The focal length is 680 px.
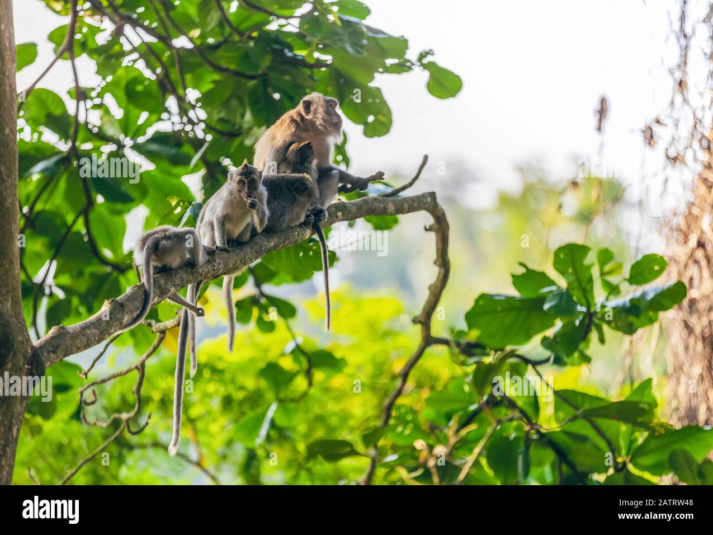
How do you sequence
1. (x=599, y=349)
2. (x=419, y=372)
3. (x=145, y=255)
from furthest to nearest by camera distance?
(x=599, y=349) → (x=419, y=372) → (x=145, y=255)

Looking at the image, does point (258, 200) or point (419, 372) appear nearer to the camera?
point (258, 200)

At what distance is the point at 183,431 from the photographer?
234 inches

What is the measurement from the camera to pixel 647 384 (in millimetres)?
3212

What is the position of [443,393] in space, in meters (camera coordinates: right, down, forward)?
(0.45, 0.65, 3.52)

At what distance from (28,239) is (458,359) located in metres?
2.36

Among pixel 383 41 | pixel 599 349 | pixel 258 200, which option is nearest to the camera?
pixel 258 200

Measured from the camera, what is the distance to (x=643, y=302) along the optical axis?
9.96 feet

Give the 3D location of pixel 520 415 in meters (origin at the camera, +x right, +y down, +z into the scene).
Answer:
(0.78, 0.71, 3.25)

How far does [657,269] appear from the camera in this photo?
10.4 ft

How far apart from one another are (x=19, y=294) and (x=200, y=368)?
3.97 metres

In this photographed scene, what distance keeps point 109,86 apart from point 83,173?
66 cm

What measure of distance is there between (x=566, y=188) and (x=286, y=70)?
1.68 metres

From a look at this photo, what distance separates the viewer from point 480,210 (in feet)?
73.8

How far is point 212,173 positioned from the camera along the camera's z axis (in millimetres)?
3545

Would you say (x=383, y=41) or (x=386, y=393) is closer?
(x=383, y=41)

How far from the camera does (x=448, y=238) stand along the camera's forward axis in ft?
11.9

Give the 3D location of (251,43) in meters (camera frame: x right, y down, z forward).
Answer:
(-0.53, -1.14, 3.46)

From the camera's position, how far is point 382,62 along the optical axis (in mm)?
3361

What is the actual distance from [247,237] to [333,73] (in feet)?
3.79

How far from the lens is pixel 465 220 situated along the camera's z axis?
23.8 metres

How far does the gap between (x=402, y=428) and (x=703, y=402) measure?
158 centimetres

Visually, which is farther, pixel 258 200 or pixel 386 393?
pixel 386 393
